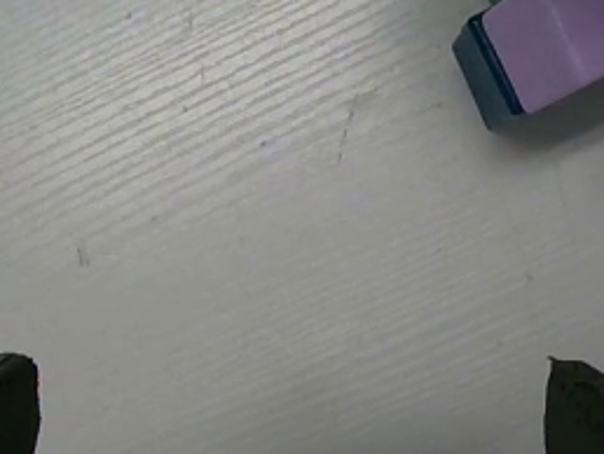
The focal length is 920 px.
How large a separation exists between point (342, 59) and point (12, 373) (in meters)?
0.18

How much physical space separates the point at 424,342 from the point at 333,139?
72 mm

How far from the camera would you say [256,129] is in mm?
297

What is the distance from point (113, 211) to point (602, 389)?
204mm

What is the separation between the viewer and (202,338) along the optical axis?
0.972 feet

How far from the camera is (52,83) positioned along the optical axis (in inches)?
11.72

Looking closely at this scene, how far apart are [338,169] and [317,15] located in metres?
0.05

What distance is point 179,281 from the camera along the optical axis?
297 millimetres

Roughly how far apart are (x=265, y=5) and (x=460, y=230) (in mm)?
95

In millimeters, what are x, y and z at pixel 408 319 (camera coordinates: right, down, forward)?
(35, 30, 296)

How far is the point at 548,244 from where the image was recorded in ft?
0.97

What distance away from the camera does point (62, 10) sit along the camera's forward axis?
0.977 feet

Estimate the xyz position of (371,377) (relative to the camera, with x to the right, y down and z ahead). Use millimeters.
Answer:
(22, 49, 296)

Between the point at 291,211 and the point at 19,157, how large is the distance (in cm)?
8.9

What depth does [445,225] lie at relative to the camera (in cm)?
29.6

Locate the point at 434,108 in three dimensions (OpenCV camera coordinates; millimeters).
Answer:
(43, -38, 297)

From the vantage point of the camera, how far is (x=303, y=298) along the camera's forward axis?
0.972ft

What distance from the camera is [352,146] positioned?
0.974 feet
